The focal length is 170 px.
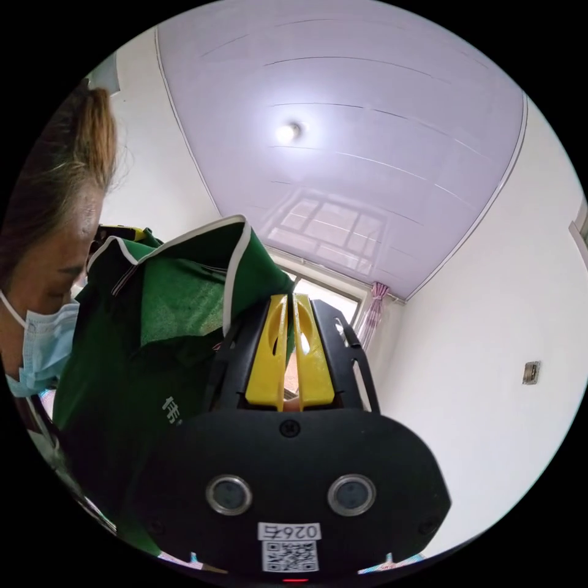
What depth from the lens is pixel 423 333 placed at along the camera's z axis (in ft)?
5.192

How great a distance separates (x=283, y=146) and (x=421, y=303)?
8.307ft

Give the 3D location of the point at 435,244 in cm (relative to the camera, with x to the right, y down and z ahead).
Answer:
(154.6, -58.7, 145.3)

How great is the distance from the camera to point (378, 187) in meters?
1.394

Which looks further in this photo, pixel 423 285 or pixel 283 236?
pixel 283 236

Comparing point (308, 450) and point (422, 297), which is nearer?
point (308, 450)

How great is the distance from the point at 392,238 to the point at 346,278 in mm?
1289

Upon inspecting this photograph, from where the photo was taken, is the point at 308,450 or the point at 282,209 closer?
the point at 308,450

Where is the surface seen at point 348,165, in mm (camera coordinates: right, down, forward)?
(542, -1312, 1363)

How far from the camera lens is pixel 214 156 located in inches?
79.58

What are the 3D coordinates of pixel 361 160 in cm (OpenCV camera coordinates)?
(63.8, -129.8, 125.0)

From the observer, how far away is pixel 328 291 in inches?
127.41

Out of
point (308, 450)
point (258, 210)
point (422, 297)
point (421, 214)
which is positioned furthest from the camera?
point (258, 210)

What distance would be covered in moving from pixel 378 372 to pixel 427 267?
161.8 cm

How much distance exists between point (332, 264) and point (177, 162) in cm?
328.1

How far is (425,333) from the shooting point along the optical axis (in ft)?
5.066

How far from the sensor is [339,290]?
317.8 cm

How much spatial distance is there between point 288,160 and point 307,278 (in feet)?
7.083

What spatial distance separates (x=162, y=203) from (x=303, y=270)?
2.902 metres

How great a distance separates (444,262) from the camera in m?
1.489

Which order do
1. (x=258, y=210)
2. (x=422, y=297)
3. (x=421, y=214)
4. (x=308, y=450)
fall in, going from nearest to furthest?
(x=308, y=450), (x=421, y=214), (x=422, y=297), (x=258, y=210)

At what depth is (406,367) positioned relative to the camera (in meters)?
1.662

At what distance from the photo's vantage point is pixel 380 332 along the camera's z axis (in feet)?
8.096
